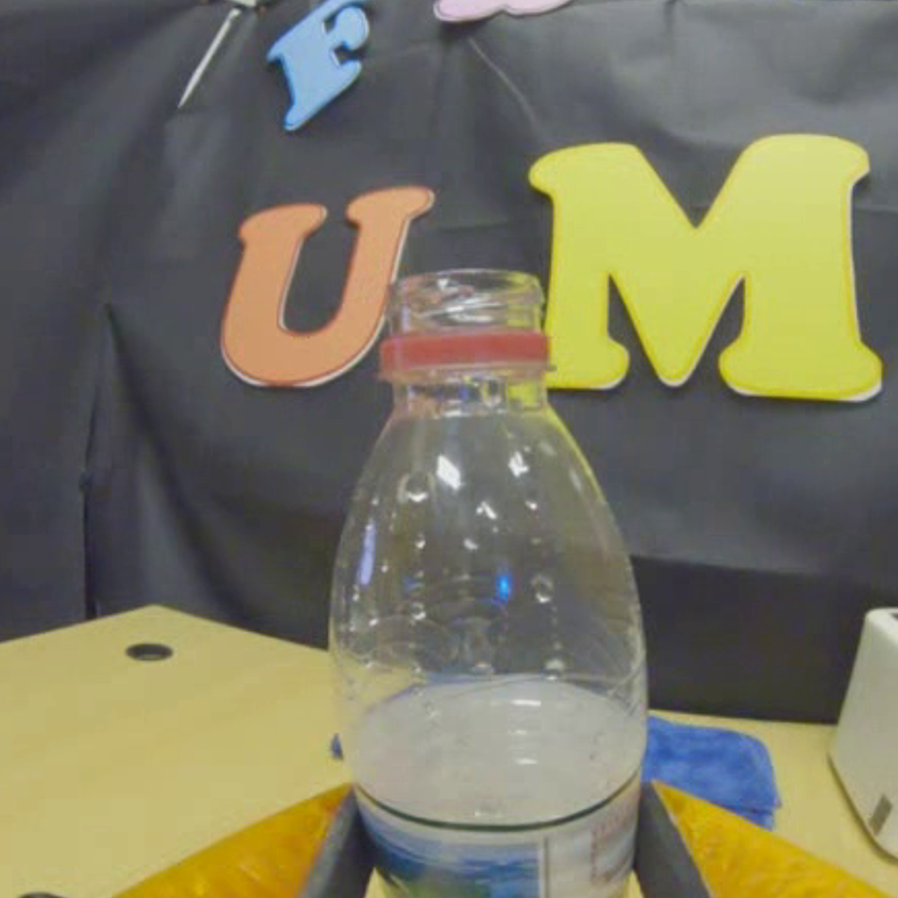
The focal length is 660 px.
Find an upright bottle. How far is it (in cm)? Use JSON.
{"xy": [490, 671], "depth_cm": 10.3}
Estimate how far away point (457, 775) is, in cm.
10.2
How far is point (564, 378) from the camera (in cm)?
68.6
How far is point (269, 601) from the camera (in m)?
0.86
